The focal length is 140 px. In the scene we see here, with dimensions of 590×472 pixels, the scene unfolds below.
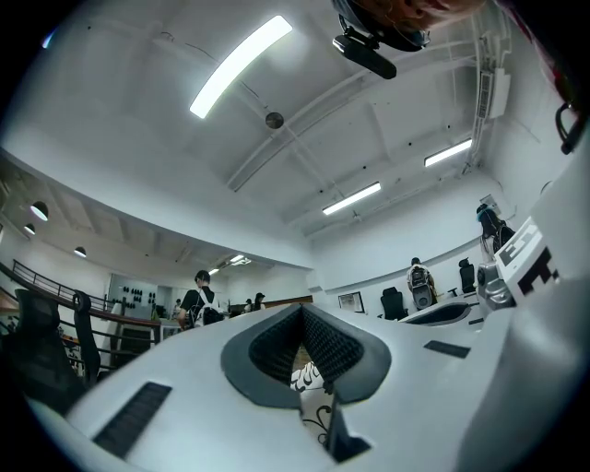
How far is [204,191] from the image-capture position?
1.900 meters

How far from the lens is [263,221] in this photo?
111.31 inches

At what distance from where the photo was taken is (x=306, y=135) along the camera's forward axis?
1.842 metres

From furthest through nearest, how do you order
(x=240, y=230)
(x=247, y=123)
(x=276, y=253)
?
(x=276, y=253), (x=240, y=230), (x=247, y=123)

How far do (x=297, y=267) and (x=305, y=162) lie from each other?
94.70 inches

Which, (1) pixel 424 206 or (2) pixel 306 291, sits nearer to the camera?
(1) pixel 424 206

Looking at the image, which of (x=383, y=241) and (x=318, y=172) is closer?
(x=318, y=172)

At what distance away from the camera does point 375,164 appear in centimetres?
234.4

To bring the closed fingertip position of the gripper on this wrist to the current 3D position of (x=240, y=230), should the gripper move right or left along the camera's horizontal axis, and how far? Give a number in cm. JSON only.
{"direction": "left", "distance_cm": 99.5}

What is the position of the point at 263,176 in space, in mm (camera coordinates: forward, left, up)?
(2375, 633, 1077)

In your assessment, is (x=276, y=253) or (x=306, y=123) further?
(x=276, y=253)

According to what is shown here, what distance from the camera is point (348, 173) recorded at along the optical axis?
2549 mm

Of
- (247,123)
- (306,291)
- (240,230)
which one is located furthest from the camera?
(306,291)

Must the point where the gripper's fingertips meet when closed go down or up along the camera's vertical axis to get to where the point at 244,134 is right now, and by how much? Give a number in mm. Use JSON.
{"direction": "up", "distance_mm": 1563}

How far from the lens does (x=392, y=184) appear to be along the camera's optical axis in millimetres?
2744

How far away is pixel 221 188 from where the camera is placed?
7.242 ft

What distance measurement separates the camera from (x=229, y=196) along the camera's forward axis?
229.6 cm

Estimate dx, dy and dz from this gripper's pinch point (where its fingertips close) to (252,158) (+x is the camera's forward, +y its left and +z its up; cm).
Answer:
(185.3, 72.9, 127.5)

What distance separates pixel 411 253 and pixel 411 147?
225.4 cm

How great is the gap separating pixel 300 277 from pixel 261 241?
222.2cm

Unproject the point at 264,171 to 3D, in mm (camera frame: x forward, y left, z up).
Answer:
(2259, 591, 1129)

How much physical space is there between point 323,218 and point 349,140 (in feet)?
6.905

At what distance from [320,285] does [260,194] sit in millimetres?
2761

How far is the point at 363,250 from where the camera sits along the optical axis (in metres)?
3.310

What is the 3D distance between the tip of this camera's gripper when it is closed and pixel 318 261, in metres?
3.975

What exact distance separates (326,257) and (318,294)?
42.54 inches

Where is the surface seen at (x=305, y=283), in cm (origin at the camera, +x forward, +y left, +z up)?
(411.3, -23.1, -146.5)
